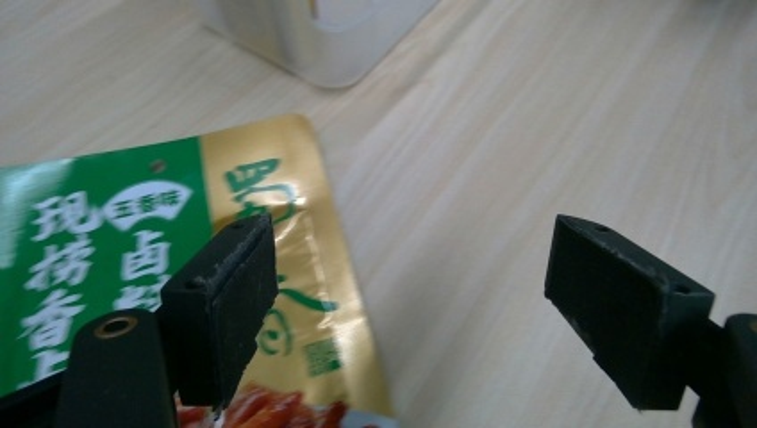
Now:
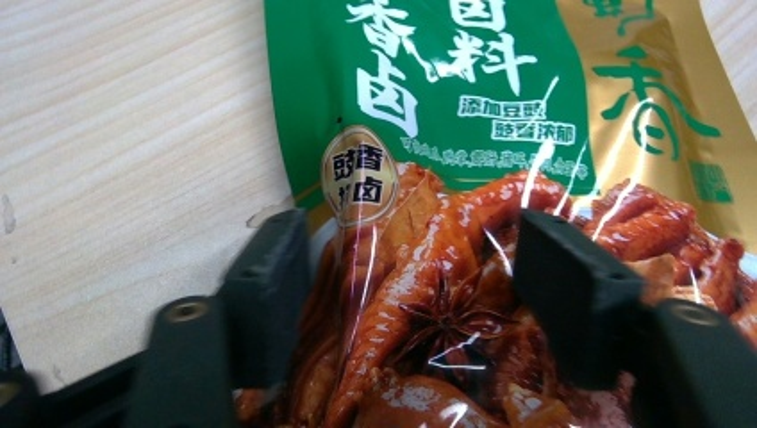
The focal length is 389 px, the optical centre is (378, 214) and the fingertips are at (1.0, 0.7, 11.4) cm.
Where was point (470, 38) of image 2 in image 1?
[133, 291]
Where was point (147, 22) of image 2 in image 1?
out of view
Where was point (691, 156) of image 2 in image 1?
[310, 339]
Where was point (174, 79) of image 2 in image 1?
out of view
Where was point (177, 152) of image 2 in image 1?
out of view
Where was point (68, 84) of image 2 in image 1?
out of view
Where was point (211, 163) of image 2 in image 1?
out of view
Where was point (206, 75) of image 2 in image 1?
out of view
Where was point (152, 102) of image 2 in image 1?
out of view
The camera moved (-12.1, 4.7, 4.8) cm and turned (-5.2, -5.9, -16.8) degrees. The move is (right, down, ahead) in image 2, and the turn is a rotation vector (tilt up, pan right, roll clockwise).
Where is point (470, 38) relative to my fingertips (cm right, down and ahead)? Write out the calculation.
Same point in image 1: (133, 291)
Lens distortion: small
Corrected for the turn = (133, 291) rotated by (5.2, 5.9, 16.8) degrees = (181, 189)
Parallax in x = 181 - 470 = -289 px
Pixels from centre = 181 - 378 = -197 px
Depth = (focal length × move right - pixels from centre × move ahead) / parallax = (389 × (-12.1) - (-197) × 4.8) / (-289) = (-4706.9 - (-945.6)) / (-289) = -3761.3 / (-289) = 13.0 cm
Right of the camera = (x - centre x) × depth / focal length = (470 - 378) × 13.0 / 389 = 3.1 cm
Down from the camera = (y - centre y) × depth / focal length = (38 - 214) × 13.0 / 389 = -5.9 cm
Offset = (right, down, depth) - fingertips = (3.1, -5.9, 13.0) - (1.0, 0.7, 11.4) = (2.1, -6.6, 1.6) cm
Between the fingers? no
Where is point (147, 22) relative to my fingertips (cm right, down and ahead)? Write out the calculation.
Same point in image 1: out of view, so can't triangulate
Estimated depth ≈ 14.2 cm
Right of the camera ≈ -8.6 cm
Down from the camera ≈ -7.1 cm
Offset = (right, down, depth) - fingertips = (-8.6, -7.1, 14.2) - (1.0, 0.7, 11.4) = (-9.6, -7.8, 2.8) cm
Between the fingers? no
